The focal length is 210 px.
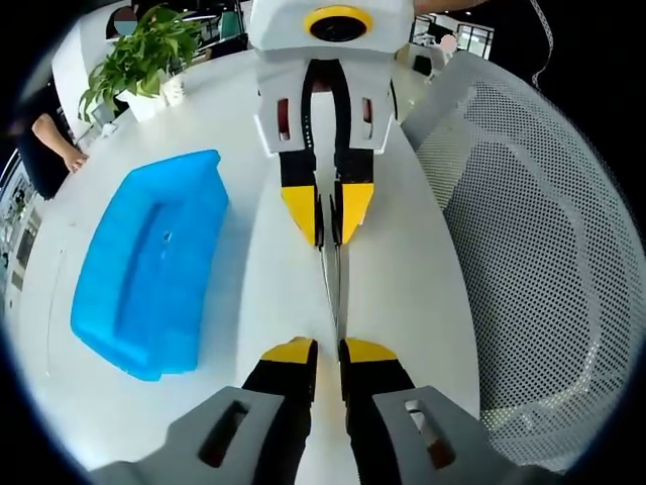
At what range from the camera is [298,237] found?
0.536ft

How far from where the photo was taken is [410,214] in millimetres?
178

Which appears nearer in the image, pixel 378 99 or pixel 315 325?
pixel 378 99

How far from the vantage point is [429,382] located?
108 millimetres

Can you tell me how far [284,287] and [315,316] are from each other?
0.030 meters

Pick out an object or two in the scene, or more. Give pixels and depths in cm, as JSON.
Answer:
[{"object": "tabletop", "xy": [404, 254], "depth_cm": 15.8}]

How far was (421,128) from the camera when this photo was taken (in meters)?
0.254

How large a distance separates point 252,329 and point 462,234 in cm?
21.1

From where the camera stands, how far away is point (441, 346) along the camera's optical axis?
0.121 metres

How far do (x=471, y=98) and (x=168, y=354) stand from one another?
36.7 cm

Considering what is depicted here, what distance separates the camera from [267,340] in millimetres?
124

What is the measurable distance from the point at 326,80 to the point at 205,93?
512mm

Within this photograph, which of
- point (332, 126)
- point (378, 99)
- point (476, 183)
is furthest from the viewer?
point (332, 126)

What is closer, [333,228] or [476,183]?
[333,228]

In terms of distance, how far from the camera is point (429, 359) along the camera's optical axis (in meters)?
0.117

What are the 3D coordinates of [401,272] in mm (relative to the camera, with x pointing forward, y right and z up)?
(150, 55, -20)

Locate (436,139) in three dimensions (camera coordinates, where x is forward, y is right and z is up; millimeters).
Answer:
(239, 150, 143)

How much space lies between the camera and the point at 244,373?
0.364 feet
